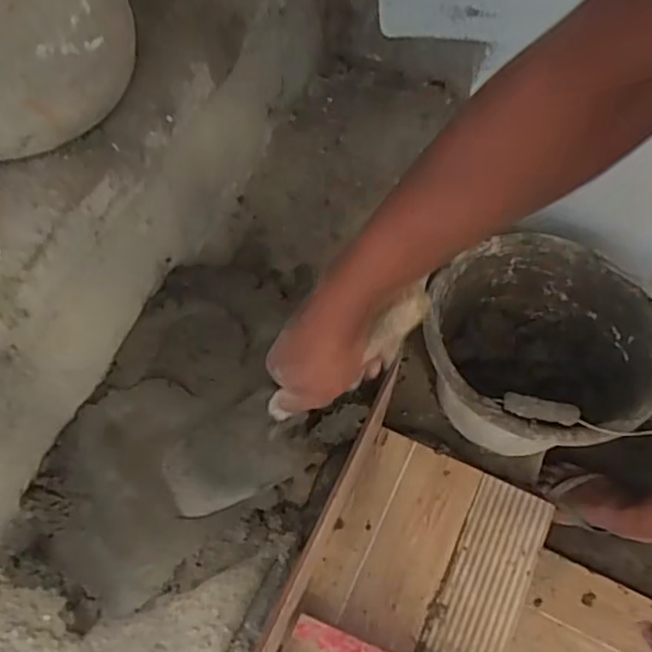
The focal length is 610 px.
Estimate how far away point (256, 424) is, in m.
0.50
